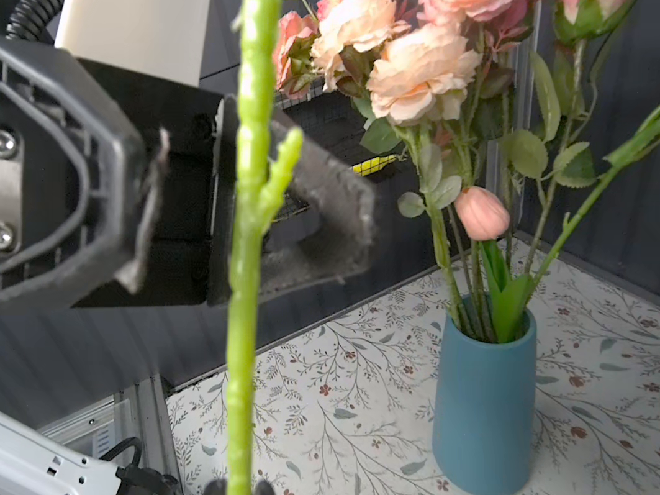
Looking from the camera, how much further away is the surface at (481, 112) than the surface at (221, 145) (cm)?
26.4 centimetres

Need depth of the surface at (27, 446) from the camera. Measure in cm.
33.2 centimetres

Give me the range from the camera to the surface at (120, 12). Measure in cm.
11.5 centimetres

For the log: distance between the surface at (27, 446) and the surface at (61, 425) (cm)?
37.5 centimetres

